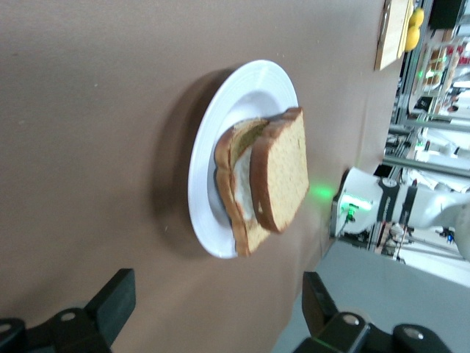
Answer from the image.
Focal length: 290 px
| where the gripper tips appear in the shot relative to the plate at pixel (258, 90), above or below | Below |
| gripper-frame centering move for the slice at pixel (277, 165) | Right by 50 millimetres / up by 66 millimetres |
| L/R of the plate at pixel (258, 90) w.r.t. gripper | Right |
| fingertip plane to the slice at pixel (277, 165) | 124 millimetres |
